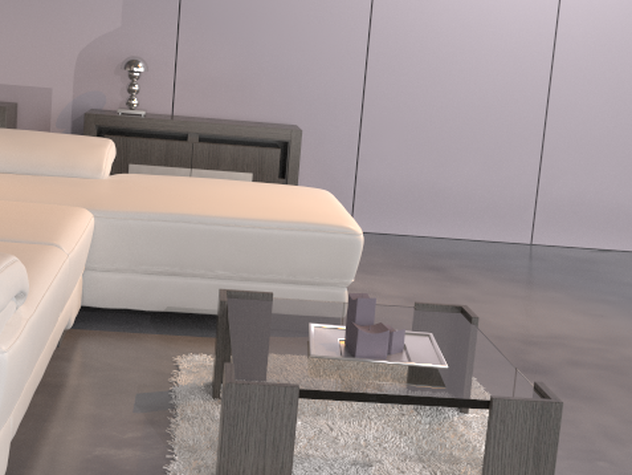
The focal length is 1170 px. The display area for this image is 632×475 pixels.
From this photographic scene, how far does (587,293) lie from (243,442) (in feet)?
10.2

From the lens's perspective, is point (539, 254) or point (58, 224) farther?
point (539, 254)

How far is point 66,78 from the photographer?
607cm

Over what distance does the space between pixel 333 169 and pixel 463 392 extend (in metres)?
3.87

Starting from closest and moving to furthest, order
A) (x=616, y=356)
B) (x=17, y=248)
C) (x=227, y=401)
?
(x=227, y=401)
(x=17, y=248)
(x=616, y=356)

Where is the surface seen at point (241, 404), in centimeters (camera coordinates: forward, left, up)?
(237, 15, -34)

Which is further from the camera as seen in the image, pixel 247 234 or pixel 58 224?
pixel 247 234

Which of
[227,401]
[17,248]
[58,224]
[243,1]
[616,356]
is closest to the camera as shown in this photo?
[227,401]

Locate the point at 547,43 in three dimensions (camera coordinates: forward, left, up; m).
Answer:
(6.28, -1.24, 1.04)

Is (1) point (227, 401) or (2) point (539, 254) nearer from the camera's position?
(1) point (227, 401)

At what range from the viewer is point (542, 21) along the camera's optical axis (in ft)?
20.5

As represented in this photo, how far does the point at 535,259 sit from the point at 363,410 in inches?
119

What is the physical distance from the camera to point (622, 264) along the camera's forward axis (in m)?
6.06

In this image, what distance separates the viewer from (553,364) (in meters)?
3.89

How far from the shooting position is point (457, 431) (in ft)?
9.98

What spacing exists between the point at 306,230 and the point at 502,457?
5.10 feet

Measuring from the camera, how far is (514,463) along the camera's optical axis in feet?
8.03

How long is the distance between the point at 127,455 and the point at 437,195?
389 cm

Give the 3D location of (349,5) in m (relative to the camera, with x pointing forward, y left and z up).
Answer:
(6.15, -0.17, 1.21)

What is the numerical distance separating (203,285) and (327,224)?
1.50 feet

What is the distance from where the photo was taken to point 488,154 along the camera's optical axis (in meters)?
6.35

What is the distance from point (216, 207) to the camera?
3.90 metres

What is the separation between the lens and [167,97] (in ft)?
20.1
